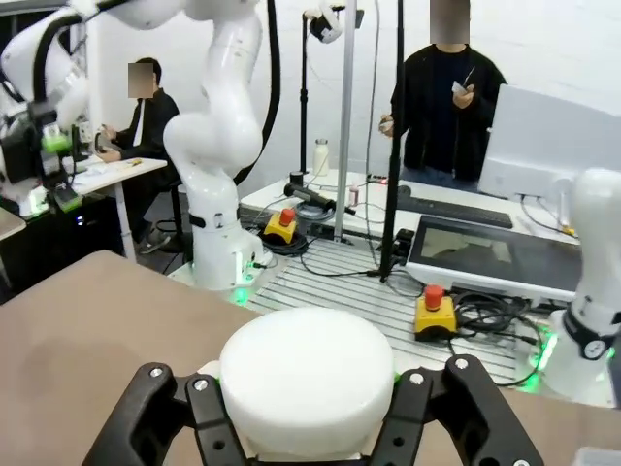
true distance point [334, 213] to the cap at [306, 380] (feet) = 3
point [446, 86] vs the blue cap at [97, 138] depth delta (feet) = not in view
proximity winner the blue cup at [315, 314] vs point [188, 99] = no blue cup in this image
